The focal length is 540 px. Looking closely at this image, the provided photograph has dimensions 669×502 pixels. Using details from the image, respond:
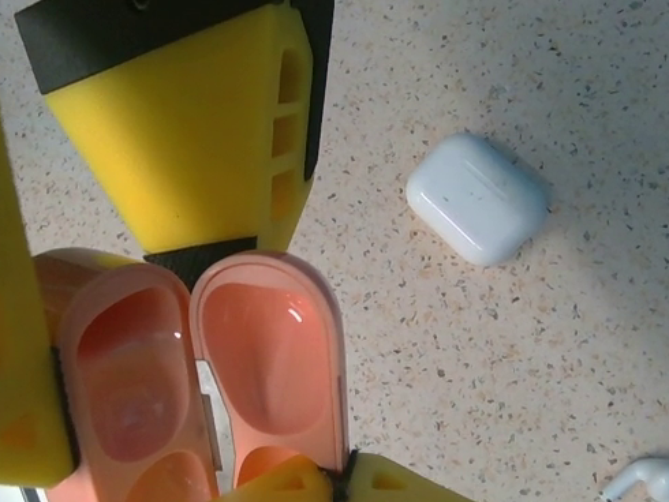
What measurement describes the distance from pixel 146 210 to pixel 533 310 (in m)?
0.187

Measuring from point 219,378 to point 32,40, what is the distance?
79mm

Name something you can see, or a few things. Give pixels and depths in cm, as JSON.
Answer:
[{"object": "open pink case", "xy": [271, 349], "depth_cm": 7.8}]

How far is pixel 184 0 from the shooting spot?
8.9 centimetres

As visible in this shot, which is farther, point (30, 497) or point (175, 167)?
point (30, 497)

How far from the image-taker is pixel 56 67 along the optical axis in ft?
0.345

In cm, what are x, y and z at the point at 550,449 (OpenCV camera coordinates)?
(9.5, 8.7, 22.9)

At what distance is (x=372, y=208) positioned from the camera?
0.888 ft

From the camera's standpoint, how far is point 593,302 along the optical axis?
9.24 inches

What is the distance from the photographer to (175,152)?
0.101 m

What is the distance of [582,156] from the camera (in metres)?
0.247

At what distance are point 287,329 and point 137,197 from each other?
52 mm

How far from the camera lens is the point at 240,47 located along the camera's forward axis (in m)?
0.091

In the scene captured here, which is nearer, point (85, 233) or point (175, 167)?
point (175, 167)

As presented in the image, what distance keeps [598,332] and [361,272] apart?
11.1cm

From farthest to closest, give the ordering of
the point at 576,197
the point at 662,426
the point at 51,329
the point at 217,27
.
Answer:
1. the point at 576,197
2. the point at 662,426
3. the point at 217,27
4. the point at 51,329

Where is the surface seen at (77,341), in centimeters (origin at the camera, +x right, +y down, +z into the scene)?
(-3.2, 1.1, 6.5)

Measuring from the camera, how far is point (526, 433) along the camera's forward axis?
0.233 m
